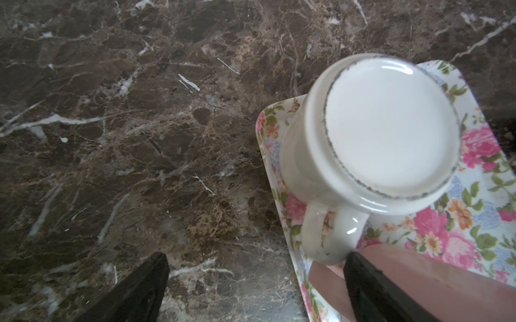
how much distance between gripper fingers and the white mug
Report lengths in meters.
roughly 0.078m

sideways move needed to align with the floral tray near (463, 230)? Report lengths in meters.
My estimate is 0.189m to the right.

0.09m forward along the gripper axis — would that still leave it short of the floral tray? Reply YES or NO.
NO

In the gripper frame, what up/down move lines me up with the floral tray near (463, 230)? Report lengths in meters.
Move 0.038m down.

